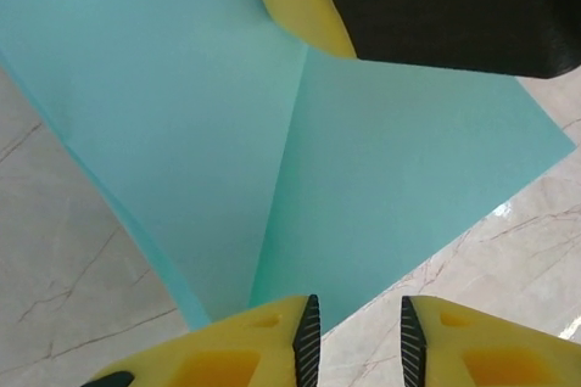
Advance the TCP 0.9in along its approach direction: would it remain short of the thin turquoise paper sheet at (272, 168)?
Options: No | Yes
Yes
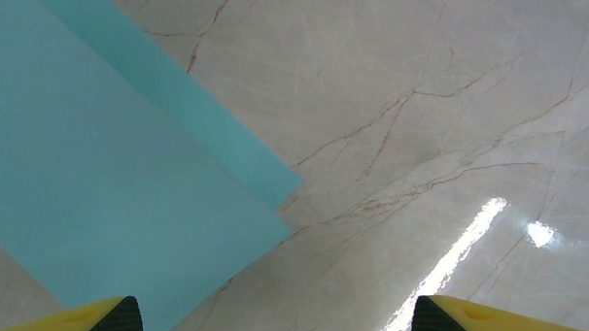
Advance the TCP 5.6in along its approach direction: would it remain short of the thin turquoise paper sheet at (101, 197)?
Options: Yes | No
No
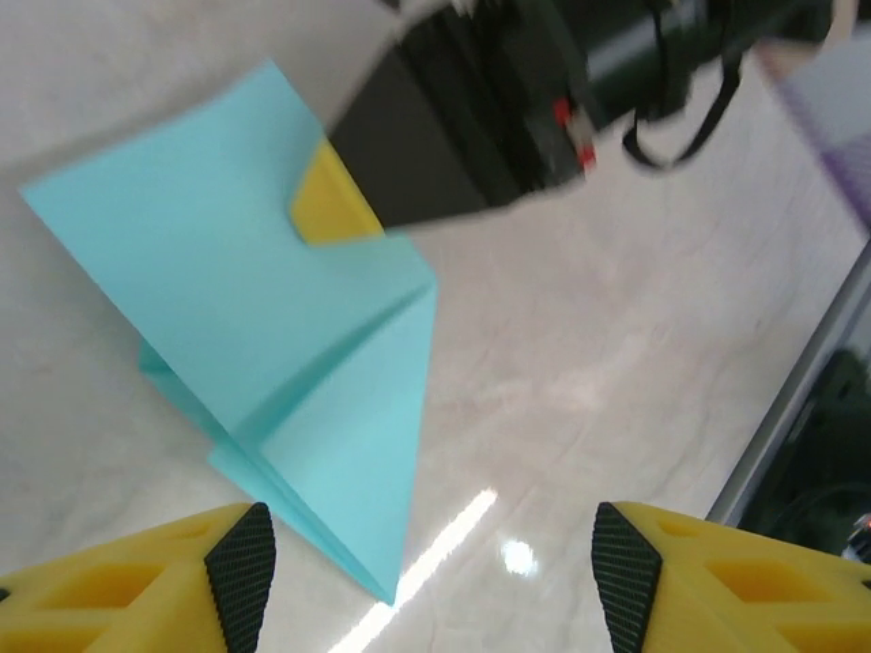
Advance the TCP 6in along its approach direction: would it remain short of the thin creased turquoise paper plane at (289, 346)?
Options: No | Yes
No
